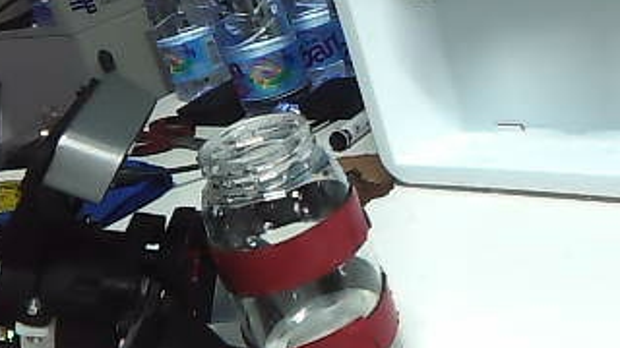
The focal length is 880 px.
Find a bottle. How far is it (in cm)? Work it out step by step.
Position in the image: (260, 51)
Edge pixels: (215, 33), (283, 8)
Apparent span = sqrt((283 - 215)^2 + (33 - 8)^2) = 72 px
Actual span: about 6.5 cm
Depth = focal length * actual span / apparent span = 880 * 6.5 / 72 = 79.4 cm
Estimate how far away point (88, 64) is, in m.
2.00
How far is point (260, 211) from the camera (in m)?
0.35
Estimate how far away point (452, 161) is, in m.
0.56
